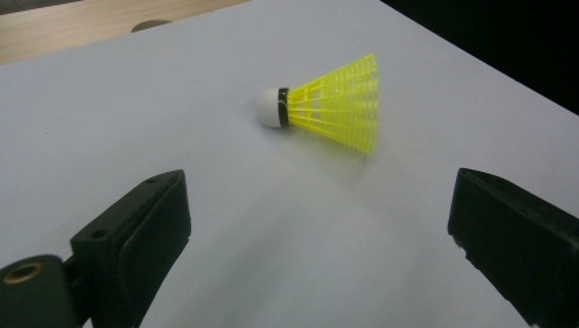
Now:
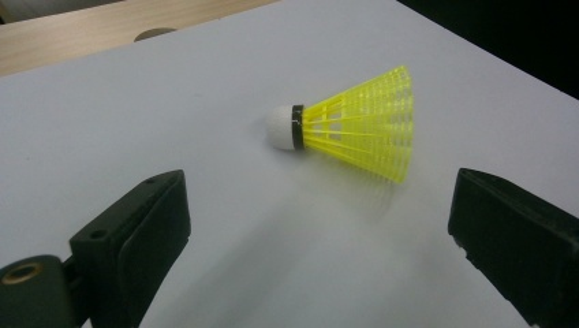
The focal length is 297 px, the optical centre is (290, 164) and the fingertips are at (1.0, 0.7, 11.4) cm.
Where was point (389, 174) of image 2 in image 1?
[361, 145]
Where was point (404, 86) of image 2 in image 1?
[372, 70]
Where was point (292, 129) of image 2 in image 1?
[279, 108]
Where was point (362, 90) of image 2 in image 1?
[337, 74]
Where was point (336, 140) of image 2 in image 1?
[316, 117]
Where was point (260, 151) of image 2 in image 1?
[250, 130]
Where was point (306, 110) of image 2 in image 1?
[290, 92]
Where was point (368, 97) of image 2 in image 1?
[342, 80]
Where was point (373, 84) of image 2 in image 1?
[347, 69]
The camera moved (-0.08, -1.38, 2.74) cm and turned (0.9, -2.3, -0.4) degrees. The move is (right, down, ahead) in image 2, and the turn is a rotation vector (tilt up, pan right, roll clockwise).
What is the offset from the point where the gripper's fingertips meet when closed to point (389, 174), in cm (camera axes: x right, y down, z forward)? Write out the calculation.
Match in image 1: (361, 145)
Lens distortion: small
With the camera's turn undone = (361, 145) rotated by (-0.9, 2.3, 0.4) degrees = (374, 150)
Disparity in y = 150 - 174 = -24 px
Pixels from centre = 150 - 164 = -14 px
Depth = (focal length × move down - pixels from centre × move ahead) / disparity = (297 × (-1.38) - (-14) × 2.74) / (-24) = (-409.86 - (-38.36)) / (-24) = -371.5 / (-24) = 15.5 cm
Right of the camera = (x - centre x) × depth / focal length = (389 - 290) × 15.5 / 297 = 5.2 cm
Down from the camera = (y - centre y) × depth / focal length = (174 - 164) × 15.5 / 297 = 0.5 cm
From the fingertips = (right, down, depth) - fingertips = (5.2, 0.5, 15.5) - (1.0, 0.7, 11.4) = (4.2, -0.2, 4.1) cm
Would closing now pinch that exact spot? no
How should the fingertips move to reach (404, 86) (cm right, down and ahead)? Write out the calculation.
Match in image 1: (372, 70)
Lens distortion: small
With the camera's turn undone = (372, 70) rotated by (-0.9, 2.3, 0.4) degrees = (385, 75)
Disparity in x = 385 - 404 = -19 px
Pixels from centre = 385 - 290 = 95 px
Depth = (focal length × move right - pixels from centre × move ahead) / disparity = (297 × (-0.08) - 95 × 2.74) / (-19) = (-23.76 - 260.3) / (-19) = -284.06 / (-19) = 15.0 cm
Right of the camera = (x - centre x) × depth / focal length = (404 - 290) × 15.0 / 297 = 5.8 cm
Down from the camera = (y - centre y) × depth / focal length = (86 - 164) × 15.0 / 297 = -3.9 cm
From the fingertips = (right, down, depth) - fingertips = (5.8, -3.9, 15.0) - (1.0, 0.7, 11.4) = (4.8, -4.6, 3.6) cm
Would closing now pinch that exact spot? no
